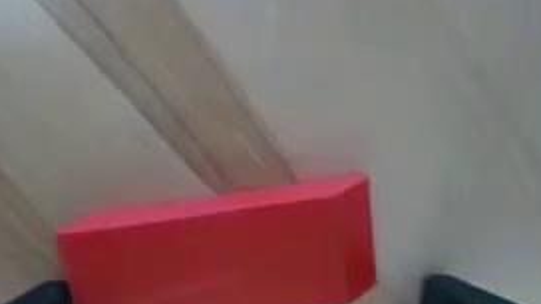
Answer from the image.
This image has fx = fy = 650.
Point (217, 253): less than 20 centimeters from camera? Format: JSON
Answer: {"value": true}
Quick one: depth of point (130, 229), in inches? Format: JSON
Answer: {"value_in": 3.6}
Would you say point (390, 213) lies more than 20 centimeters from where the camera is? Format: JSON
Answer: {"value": false}
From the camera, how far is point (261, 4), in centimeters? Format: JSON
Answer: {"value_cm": 9.0}
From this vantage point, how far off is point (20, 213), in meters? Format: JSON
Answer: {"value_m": 0.098}
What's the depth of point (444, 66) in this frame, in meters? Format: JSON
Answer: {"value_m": 0.094}
